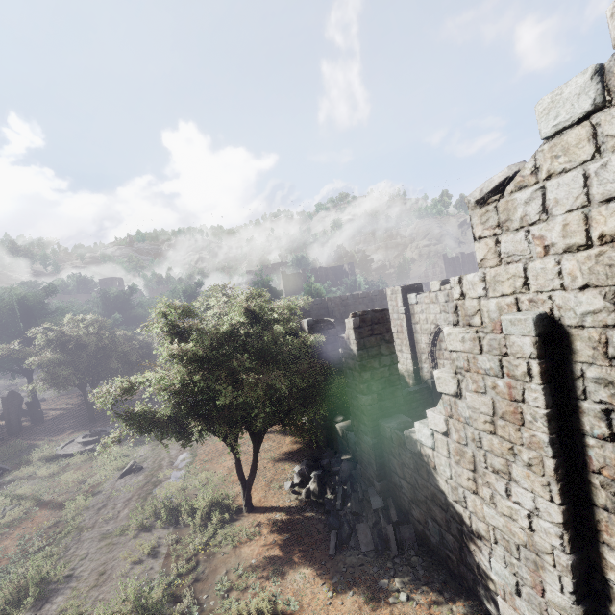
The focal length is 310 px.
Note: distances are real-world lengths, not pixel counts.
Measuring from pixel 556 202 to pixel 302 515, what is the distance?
10.6m

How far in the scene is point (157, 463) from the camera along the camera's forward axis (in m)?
15.8

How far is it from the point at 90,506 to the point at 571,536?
15945 mm

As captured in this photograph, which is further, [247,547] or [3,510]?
[3,510]

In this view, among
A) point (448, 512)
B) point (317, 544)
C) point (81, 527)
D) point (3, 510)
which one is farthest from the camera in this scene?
point (3, 510)

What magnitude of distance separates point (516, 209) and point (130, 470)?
60.4 ft

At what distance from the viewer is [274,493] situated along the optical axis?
11.4 metres

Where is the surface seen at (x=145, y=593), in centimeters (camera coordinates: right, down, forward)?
(-411, 725, 780)

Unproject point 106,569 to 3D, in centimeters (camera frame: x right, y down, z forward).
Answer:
(-592, 770, 904)

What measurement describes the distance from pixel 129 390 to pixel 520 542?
1028 centimetres

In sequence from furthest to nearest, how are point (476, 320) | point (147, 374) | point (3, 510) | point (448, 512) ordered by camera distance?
point (3, 510) > point (147, 374) > point (448, 512) > point (476, 320)

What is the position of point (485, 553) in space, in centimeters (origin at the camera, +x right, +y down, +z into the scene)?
(345, 477, 595)

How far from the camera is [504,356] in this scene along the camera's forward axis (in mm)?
4523

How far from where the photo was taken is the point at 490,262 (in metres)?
4.84

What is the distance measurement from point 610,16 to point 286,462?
15.0 m

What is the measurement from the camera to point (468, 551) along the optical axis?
6406 millimetres

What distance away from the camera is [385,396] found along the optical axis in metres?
9.36

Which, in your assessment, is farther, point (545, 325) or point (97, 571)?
point (97, 571)

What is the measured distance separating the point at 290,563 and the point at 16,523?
39.9 ft

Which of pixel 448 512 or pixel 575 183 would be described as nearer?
pixel 575 183

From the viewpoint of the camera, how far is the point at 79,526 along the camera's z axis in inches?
449

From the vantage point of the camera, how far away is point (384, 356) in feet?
30.8

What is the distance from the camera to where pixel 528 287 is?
4359mm
